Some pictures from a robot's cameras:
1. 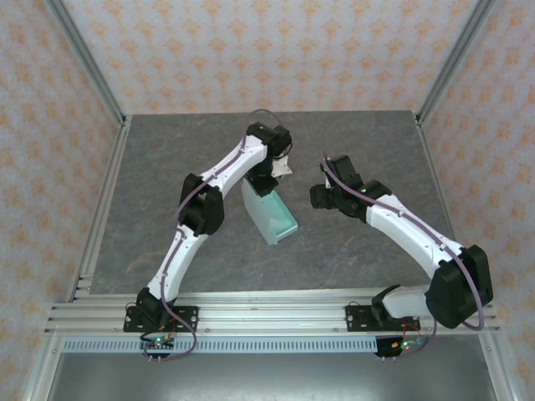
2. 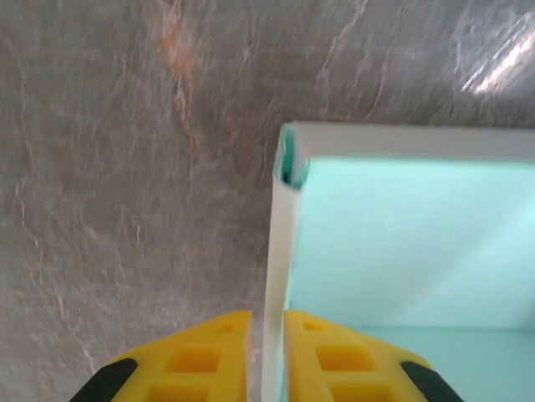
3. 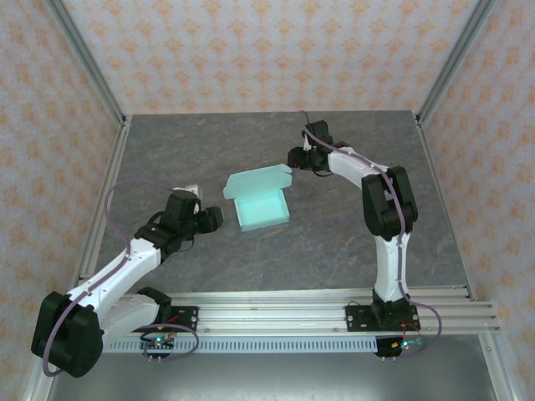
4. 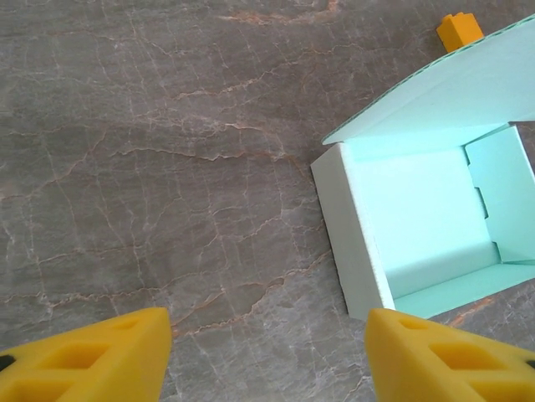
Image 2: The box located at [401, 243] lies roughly 69 millimetres from the fingertips.
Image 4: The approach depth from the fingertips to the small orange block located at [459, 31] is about 253 millimetres.
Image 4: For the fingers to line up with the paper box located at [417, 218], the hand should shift 109 millimetres to the right.
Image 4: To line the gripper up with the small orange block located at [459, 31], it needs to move 166 millimetres to the right.
